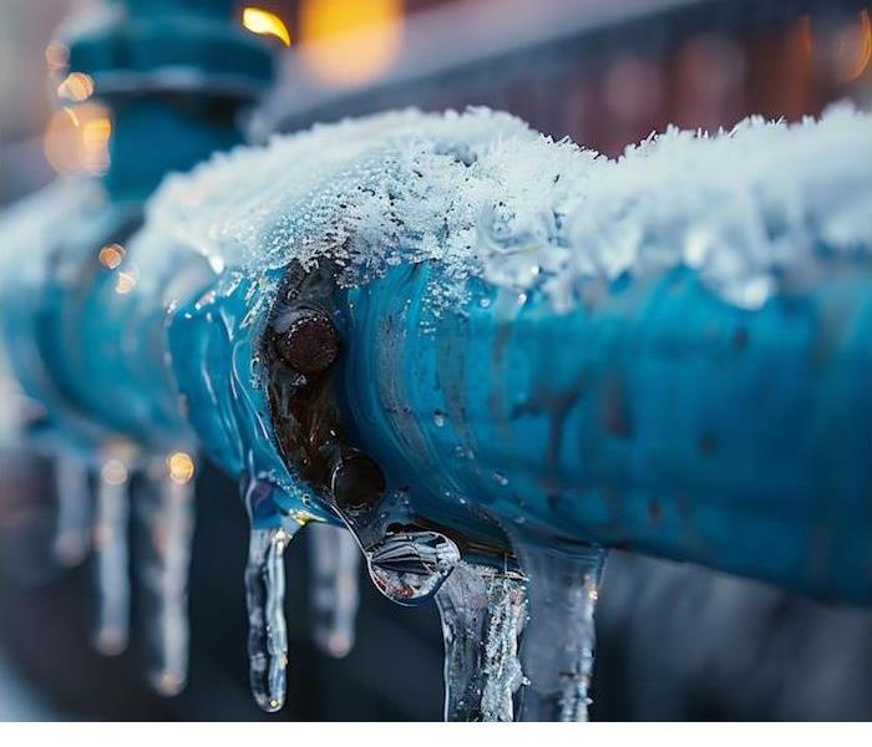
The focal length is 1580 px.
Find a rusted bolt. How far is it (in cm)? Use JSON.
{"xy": [308, 340], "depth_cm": 28.8}
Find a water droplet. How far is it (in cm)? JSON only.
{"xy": [411, 564], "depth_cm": 29.4}
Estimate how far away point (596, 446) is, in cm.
24.1
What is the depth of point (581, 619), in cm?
27.9
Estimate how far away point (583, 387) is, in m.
0.241
